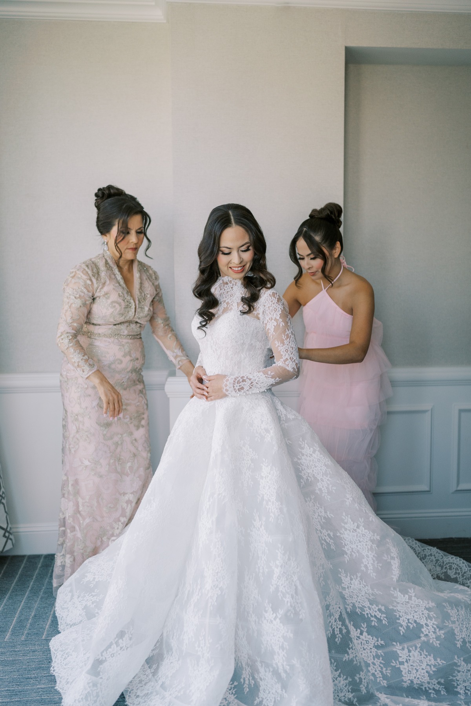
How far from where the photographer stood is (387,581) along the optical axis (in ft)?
6.55

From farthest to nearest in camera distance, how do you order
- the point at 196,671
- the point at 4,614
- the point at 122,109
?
the point at 122,109 > the point at 4,614 > the point at 196,671

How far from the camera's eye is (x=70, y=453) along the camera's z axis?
2734mm

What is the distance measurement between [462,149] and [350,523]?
2476 millimetres

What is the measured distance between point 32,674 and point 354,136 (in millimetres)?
3157

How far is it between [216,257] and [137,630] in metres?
1.37

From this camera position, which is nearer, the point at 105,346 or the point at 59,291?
the point at 105,346

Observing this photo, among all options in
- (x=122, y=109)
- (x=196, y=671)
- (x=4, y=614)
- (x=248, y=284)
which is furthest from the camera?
(x=122, y=109)

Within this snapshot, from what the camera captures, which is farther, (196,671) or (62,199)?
(62,199)

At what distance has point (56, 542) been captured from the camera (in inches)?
129

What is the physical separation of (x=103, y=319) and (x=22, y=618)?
144 centimetres

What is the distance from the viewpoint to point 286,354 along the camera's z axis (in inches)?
80.1

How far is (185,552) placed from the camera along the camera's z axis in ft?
6.51

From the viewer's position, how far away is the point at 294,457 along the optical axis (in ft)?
6.79

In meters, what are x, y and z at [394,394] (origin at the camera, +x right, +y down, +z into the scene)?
(0.97, 0.25, 3.38)

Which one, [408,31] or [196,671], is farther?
[408,31]

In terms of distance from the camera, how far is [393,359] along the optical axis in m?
3.42

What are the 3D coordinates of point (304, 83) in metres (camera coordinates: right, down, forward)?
(0.37, -1.44, 2.94)

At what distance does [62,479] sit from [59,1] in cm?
257

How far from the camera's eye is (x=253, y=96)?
2.93 metres

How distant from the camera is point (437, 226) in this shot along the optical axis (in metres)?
3.37

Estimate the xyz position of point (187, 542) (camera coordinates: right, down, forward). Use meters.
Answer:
(-0.17, 0.68, 1.98)

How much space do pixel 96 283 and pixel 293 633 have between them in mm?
1731
